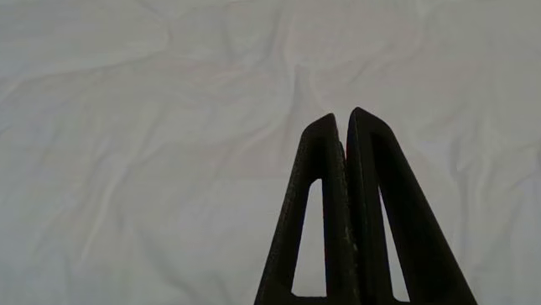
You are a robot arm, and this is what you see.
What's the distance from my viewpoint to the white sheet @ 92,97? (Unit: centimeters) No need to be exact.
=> Approx. 56 cm
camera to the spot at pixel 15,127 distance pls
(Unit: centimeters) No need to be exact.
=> Approx. 53 cm
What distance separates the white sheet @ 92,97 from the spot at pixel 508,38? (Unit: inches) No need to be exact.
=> Approx. 18 in
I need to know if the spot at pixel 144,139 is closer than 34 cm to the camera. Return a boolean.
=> False
